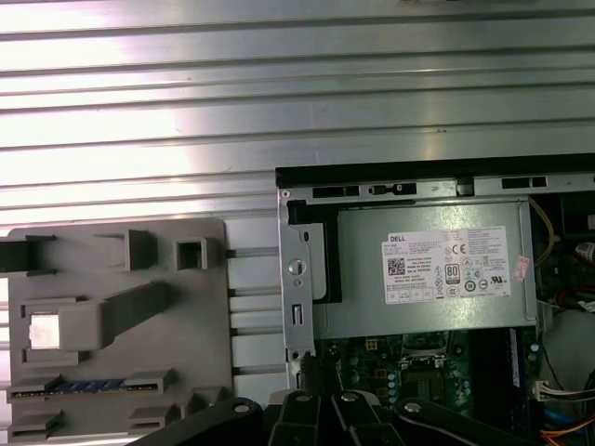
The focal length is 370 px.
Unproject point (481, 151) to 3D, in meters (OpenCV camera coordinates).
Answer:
(0.195, -0.081, 0.386)

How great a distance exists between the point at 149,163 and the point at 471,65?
356mm

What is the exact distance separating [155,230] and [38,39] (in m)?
0.24

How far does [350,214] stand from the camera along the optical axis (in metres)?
0.22

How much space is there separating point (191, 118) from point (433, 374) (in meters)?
0.36

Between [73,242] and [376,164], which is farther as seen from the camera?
[73,242]

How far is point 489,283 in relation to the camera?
0.22 metres

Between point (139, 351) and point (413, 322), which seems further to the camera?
point (139, 351)

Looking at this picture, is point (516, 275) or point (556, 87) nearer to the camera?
point (516, 275)

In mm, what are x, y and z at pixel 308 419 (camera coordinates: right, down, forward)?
(3, 47, 90)

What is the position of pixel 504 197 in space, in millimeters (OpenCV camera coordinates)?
(126, -19, 222)

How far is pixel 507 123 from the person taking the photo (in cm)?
38.8

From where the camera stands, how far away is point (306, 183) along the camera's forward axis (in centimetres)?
21.1

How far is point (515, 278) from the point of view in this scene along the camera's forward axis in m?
0.22

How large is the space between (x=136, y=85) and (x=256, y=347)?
0.981 ft

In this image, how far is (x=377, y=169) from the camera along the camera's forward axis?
212 millimetres

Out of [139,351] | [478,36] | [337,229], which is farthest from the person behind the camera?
[478,36]

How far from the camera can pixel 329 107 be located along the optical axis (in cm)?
38.6

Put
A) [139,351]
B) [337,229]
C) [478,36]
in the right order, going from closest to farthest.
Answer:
[337,229] → [139,351] → [478,36]

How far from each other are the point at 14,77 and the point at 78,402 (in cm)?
34.2

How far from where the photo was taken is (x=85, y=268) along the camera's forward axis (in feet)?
1.21

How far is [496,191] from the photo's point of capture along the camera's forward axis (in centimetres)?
21.5

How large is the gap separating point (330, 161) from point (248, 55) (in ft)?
0.46
